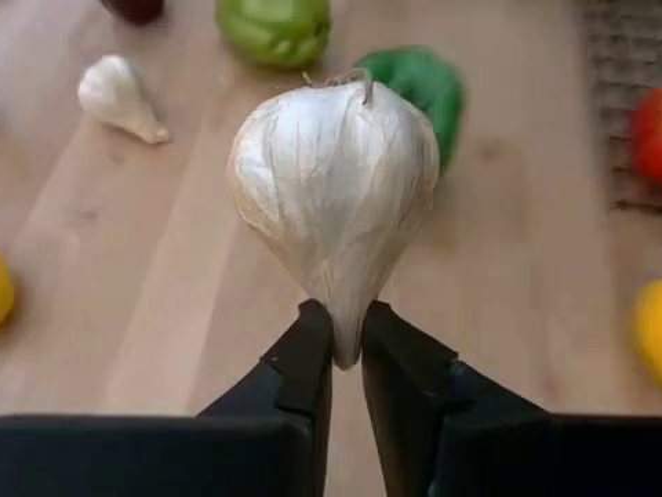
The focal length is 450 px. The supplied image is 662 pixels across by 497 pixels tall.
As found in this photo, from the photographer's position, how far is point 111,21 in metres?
0.387

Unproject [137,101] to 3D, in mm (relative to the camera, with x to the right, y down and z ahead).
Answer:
(-136, -103, 305)

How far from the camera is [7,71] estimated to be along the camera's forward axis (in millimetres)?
353

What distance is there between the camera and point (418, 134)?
0.101 m

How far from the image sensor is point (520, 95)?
35.8 cm

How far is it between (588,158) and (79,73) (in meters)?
0.399

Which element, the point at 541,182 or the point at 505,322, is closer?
the point at 505,322

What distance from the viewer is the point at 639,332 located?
0.828ft

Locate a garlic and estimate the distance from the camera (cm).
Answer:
(335, 170), 9.2 cm

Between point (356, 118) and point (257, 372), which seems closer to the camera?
point (257, 372)

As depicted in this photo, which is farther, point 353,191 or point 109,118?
point 109,118

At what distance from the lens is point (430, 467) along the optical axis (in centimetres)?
6.5

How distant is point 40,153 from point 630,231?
41.1cm

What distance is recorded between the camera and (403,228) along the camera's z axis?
0.104 metres

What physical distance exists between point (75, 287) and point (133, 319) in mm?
45

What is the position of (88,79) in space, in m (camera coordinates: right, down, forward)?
(-0.166, -0.116, 0.296)

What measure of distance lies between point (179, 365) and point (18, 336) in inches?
3.89

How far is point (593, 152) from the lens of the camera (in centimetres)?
33.2
